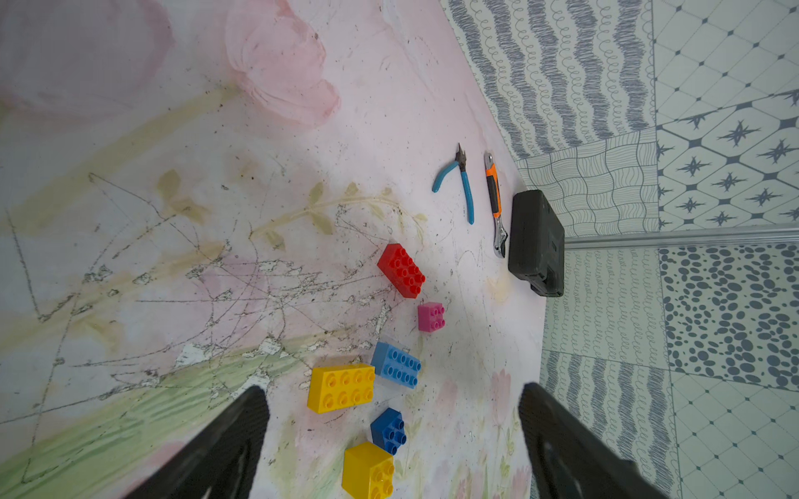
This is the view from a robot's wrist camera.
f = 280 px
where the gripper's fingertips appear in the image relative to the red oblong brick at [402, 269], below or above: Below.
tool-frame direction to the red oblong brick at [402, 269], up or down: Down.
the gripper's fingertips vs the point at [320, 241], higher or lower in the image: Lower.
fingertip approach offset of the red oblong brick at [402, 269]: 216 millimeters.
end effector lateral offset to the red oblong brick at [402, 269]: Right by 10 millimeters.
